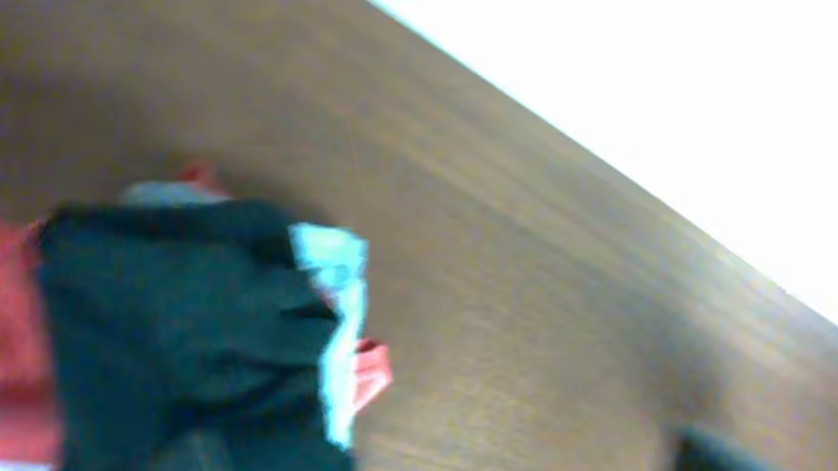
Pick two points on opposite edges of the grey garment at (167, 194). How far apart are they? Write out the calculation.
Actual size ≈ 5.7 cm
Edges: (123, 194), (210, 194)
Size in the image = 210 - 123 = 87 px
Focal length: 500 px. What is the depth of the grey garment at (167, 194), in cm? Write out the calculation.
Depth = focal length · actual size / size in the image = 500 · 5.7 / 87 = 32.8 cm
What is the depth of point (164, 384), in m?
0.21
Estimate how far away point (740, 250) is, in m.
0.70
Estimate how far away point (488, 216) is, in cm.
49.7
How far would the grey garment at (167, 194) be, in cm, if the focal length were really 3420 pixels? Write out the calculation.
Depth = focal length · actual size / size in the image = 3420 · 5.7 / 87 = 224.1 cm
